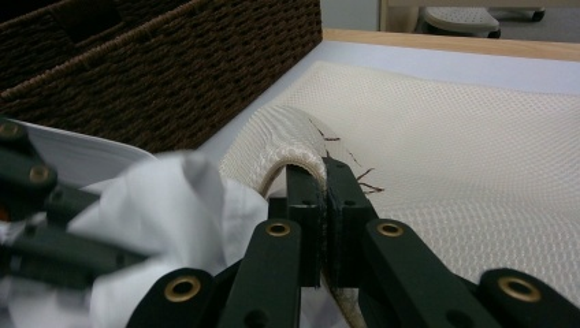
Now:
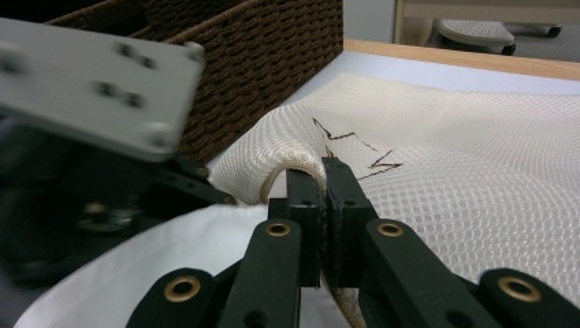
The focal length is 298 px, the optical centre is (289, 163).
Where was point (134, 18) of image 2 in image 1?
[106, 14]
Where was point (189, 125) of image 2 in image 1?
[160, 120]
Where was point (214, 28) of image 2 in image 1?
[180, 18]
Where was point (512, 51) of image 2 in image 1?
[497, 36]
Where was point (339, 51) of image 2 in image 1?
[318, 40]
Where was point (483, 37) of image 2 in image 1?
[468, 24]
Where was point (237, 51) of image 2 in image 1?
[207, 42]
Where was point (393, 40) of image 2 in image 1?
[378, 28]
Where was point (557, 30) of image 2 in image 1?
[541, 14]
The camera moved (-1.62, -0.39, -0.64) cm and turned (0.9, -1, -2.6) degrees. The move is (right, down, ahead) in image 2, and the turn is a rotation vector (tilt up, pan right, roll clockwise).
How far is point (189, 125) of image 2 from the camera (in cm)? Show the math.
In image 1: (160, 120)
Lens distortion: small
Corrected for the turn = (160, 120) rotated by (-0.9, 1, 2.6) degrees = (168, 119)
Shift in x = 168 - 189 = -21 px
Pixels from centre = 168 - 289 = -121 px
Depth = (focal length · move right - pixels from centre · move ahead) / shift = (298 · (-1.62) - (-121) · (-0.64)) / (-21) = (-482.76 - 77.44) / (-21) = -560.2 / (-21) = 26.7 cm
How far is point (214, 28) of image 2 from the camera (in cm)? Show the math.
In image 1: (180, 18)
Lens distortion: small
Corrected for the turn = (180, 18) rotated by (-0.9, 1, 2.6) degrees = (193, 20)
Shift in x = 193 - 214 = -21 px
Pixels from centre = 193 - 289 = -96 px
Depth = (focal length · move right - pixels from centre · move ahead) / shift = (298 · (-1.62) - (-96) · (-0.64)) / (-21) = (-482.76 - 61.44) / (-21) = -544.2 / (-21) = 25.9 cm
